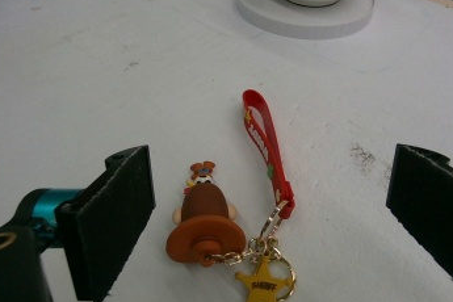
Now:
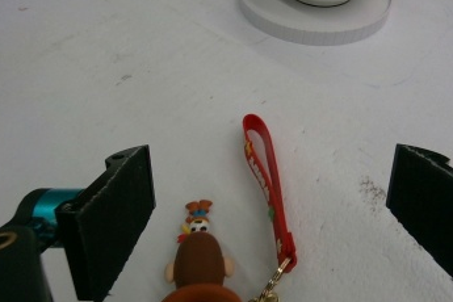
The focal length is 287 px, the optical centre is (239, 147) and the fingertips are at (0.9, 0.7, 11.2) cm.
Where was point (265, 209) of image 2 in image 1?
[264, 170]
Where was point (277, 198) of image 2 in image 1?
[276, 157]
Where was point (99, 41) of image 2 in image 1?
[107, 35]
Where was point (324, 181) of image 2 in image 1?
[318, 148]
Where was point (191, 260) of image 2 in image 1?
[196, 203]
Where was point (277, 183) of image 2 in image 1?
[276, 146]
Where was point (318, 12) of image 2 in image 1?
[309, 11]
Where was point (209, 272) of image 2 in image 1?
[214, 209]
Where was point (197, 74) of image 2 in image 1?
[199, 61]
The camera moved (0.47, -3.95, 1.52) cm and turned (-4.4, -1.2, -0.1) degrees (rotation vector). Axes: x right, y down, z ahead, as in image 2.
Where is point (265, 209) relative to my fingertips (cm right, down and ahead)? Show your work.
Match in image 1: (264, 170)
Lens distortion: small
Corrected for the turn = (264, 170) rotated by (4.4, 1.2, 0.1) degrees = (270, 148)
Shift in y = 148 - 209 = -61 px
Pixels from centre = 148 - 147 = 1 px
Depth = (focal length * move down - pixels from centre * move ahead) / shift = (287 * (-3.95) - 1 * 1.52) / (-61) = (-1133.65 - 1.52) / (-61) = -1135.17 / (-61) = 18.6 cm
Right of the camera = (x - centre x) * depth / focal length = (265 - 239) * 18.6 / 287 = 1.7 cm
Down from the camera = (y - centre y) * depth / focal length = (209 - 147) * 18.6 / 287 = 4.0 cm
Offset = (right, down, depth) - fingertips = (1.7, 4.0, 18.6) - (0.9, 0.7, 11.2) = (0.8, 3.3, 7.4) cm
Between the fingers? no
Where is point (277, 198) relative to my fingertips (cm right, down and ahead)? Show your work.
Match in image 1: (276, 157)
Lens distortion: small
Corrected for the turn = (276, 157) rotated by (4.4, 1.2, 0.1) degrees = (282, 135)
Shift in y = 135 - 198 = -63 px
Pixels from centre = 135 - 147 = -12 px
Depth = (focal length * move down - pixels from centre * move ahead) / shift = (287 * (-3.95) - (-12) * 1.52) / (-63) = (-1133.65 - (-18.24)) / (-63) = -1115.41 / (-63) = 17.7 cm
Right of the camera = (x - centre x) * depth / focal length = (277 - 239) * 17.7 / 287 = 2.3 cm
Down from the camera = (y - centre y) * depth / focal length = (198 - 147) * 17.7 / 287 = 3.1 cm
Offset = (right, down, depth) - fingertips = (2.3, 3.1, 17.7) - (0.9, 0.7, 11.2) = (1.4, 2.4, 6.5) cm
Between the fingers? no
